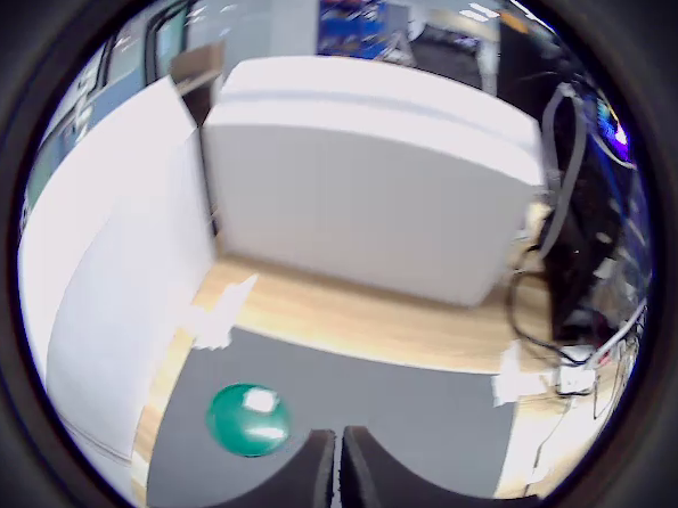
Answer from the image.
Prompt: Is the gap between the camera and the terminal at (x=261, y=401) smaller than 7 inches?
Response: no

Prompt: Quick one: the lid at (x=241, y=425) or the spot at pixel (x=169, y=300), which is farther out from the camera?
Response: spot at pixel (x=169, y=300)

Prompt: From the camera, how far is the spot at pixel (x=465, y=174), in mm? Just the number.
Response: 247

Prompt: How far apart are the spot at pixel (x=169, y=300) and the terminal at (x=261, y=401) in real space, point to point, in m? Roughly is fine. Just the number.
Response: 0.15

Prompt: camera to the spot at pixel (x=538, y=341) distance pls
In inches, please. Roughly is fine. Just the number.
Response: 12

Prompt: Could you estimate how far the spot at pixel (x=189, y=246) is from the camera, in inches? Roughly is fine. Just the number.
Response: 13

